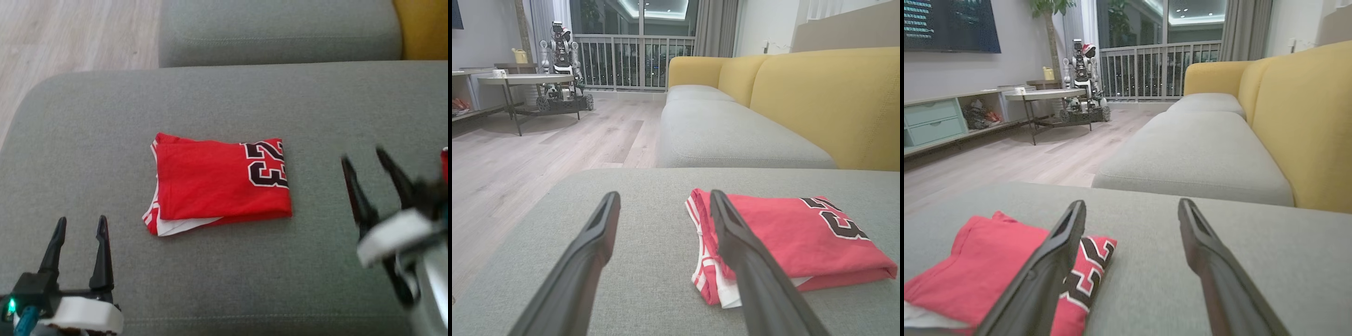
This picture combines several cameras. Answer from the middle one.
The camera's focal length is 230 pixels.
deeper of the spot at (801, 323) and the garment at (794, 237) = The garment at (794, 237).
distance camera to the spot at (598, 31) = 3.78m.
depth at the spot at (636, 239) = 0.30m.
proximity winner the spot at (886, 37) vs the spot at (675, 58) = The spot at (886, 37).
